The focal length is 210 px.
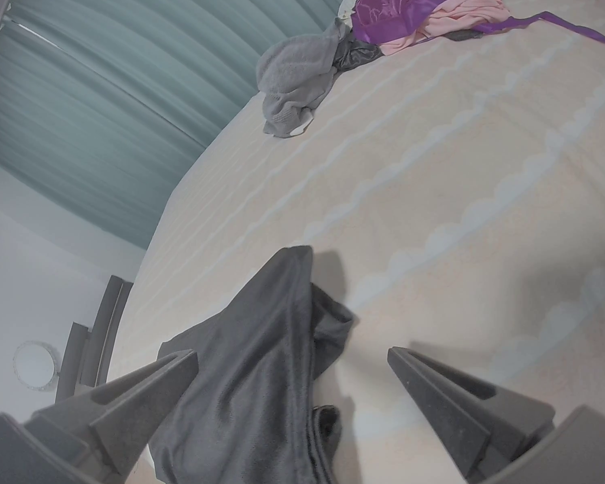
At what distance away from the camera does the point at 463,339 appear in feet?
0.280

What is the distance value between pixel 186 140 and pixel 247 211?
1562 millimetres

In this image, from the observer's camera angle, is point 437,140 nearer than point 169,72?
Yes

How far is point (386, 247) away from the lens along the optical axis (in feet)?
0.460

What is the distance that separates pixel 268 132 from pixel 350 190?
24.7 cm

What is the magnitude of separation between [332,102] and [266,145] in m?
0.156

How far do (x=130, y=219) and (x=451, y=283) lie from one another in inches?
103.79

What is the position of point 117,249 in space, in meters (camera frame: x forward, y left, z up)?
(1.910, 2.140, -0.065)

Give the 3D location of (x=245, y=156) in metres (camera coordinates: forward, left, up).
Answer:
(0.461, 0.132, 0.201)

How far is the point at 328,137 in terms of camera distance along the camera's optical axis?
0.839 ft

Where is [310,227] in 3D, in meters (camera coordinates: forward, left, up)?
(0.200, -0.008, 0.014)

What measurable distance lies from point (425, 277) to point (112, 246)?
2853 mm

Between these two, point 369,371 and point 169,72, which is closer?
point 369,371

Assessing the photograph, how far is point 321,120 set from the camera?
29.5cm

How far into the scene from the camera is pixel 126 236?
79.22 inches

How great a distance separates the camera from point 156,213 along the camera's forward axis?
6.150 ft

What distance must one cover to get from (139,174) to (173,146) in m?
0.460

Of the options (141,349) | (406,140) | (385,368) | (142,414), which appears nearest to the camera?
(142,414)

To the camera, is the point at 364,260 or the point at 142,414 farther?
the point at 364,260

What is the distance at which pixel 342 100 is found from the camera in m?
0.288

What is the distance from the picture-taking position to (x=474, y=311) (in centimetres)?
8.8

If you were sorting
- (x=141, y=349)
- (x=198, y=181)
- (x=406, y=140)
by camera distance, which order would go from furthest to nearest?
(x=198, y=181), (x=141, y=349), (x=406, y=140)

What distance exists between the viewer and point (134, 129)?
1.219 metres
